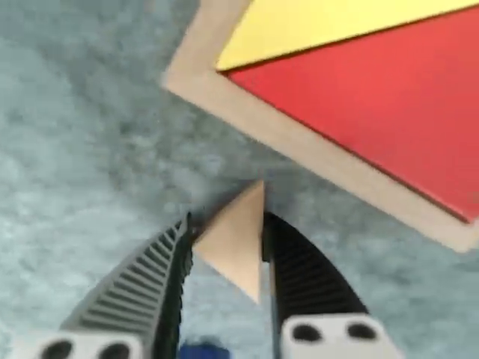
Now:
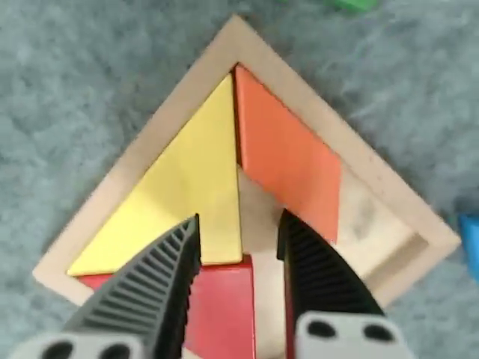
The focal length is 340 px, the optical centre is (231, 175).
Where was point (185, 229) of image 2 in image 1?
on the gripper
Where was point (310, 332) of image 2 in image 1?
on the gripper
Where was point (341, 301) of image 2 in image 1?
on the gripper
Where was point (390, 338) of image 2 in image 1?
on the gripper
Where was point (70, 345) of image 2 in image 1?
on the gripper
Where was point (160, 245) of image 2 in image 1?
on the gripper
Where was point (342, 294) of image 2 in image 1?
on the gripper
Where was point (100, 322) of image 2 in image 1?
on the gripper
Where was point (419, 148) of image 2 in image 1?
out of view
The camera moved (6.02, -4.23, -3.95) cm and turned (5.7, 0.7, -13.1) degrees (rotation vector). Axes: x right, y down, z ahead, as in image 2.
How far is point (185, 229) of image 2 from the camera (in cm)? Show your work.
Match in image 1: it moves with the camera, so can't triangulate
Depth ≈ 11.5 cm
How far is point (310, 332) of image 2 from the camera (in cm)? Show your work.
Match in image 1: it moves with the camera, so can't triangulate
Depth ≈ 7.5 cm
